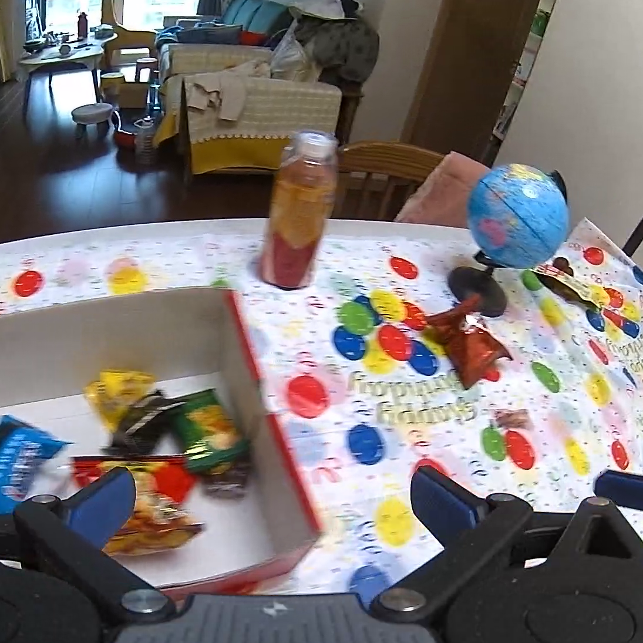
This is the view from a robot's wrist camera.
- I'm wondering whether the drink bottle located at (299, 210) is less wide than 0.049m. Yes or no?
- No
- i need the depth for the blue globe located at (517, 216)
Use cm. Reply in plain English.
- The blue globe located at (517, 216) lies at roughly 43.0cm from the camera.
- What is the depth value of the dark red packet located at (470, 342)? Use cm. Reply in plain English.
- The camera is separated from the dark red packet located at (470, 342) by 46.1cm.
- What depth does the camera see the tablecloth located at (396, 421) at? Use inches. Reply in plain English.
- Looking through the camera, the tablecloth located at (396, 421) is about 16.5in away.
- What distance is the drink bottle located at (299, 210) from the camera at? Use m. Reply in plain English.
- The drink bottle located at (299, 210) lies at roughly 0.439m from the camera.
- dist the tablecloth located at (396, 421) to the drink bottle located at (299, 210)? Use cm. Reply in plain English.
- Measured point to point, the tablecloth located at (396, 421) and the drink bottle located at (299, 210) are 23.7cm apart.
